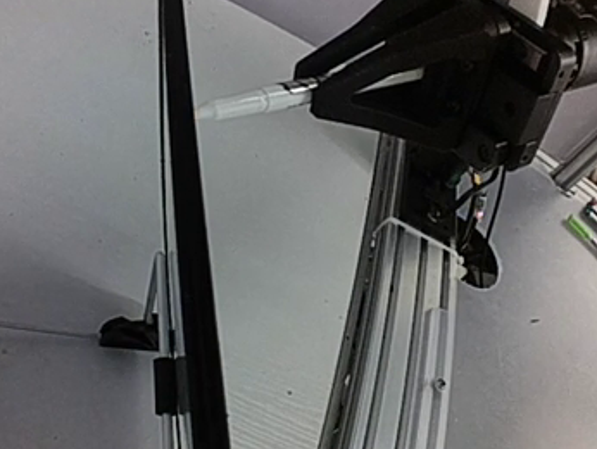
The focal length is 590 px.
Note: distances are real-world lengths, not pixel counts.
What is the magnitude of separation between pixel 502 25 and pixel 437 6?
0.031m

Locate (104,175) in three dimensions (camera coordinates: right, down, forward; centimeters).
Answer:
(-16.5, -4.2, 48.2)

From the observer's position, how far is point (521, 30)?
0.231 m

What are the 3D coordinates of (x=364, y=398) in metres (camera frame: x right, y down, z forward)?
(0.056, 0.141, 0.466)

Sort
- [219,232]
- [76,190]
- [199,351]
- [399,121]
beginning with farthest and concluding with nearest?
[219,232], [76,190], [399,121], [199,351]

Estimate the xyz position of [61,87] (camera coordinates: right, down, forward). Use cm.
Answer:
(-22.3, -13.1, 51.6)

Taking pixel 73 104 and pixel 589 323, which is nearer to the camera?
pixel 73 104

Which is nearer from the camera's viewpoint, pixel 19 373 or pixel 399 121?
pixel 399 121

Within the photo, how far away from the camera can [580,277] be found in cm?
74.0

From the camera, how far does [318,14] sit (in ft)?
2.524

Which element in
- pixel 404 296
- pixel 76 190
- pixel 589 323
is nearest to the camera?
pixel 76 190

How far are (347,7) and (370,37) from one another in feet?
1.868

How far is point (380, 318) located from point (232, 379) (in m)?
0.158

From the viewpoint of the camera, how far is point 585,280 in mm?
741

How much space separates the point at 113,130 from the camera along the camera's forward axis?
1.688 feet

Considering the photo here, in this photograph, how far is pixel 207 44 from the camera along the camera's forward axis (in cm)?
66.6

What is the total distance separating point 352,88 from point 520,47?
0.078 meters

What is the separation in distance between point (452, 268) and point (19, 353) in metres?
0.434

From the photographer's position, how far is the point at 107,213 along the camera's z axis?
0.461 m

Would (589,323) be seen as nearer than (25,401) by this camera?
No

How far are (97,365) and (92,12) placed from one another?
411 mm

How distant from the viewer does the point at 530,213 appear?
76.6 centimetres

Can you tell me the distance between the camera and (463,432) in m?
0.494
